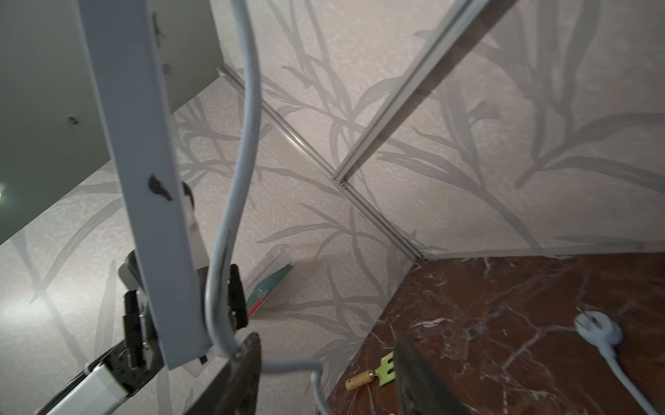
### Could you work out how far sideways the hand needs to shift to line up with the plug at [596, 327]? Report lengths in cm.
Right by 33.4 cm.

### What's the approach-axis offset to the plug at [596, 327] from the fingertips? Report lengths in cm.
Roughly 13.6 cm.

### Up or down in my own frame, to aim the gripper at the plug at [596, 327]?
Down.

